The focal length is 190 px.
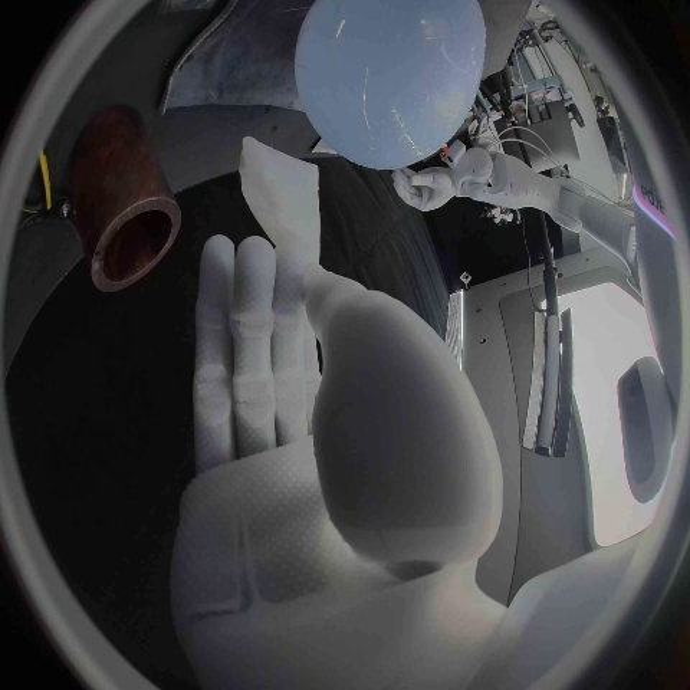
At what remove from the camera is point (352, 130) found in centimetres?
12.1

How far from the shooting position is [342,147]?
0.14 meters

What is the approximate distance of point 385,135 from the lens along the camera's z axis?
12.0 cm

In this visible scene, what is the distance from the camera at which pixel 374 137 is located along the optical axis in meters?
0.12
